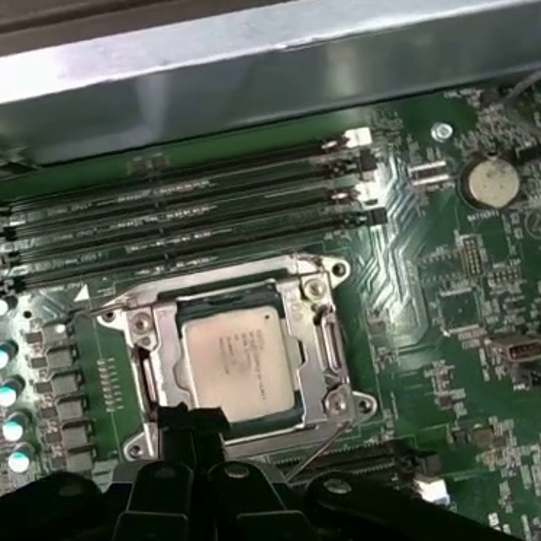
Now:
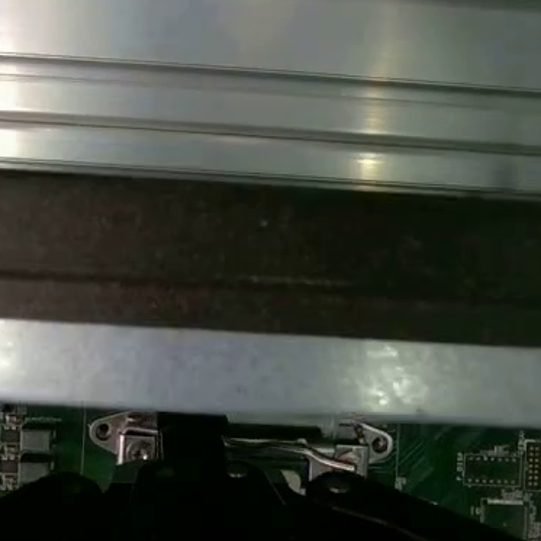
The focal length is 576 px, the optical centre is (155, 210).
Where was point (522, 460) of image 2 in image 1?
[463, 254]
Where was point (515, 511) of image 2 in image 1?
[466, 297]
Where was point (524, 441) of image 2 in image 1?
[459, 238]
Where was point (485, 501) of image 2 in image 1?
[439, 294]
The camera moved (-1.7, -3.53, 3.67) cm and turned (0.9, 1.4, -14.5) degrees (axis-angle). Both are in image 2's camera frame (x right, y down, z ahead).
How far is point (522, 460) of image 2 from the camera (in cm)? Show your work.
In image 1: (463, 254)
Lens distortion: too large to triangulate
Depth by eye ≈ 19.7 cm
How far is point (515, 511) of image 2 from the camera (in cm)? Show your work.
In image 1: (466, 297)
Lens distortion: too large to triangulate
Depth by eye ≈ 19.6 cm
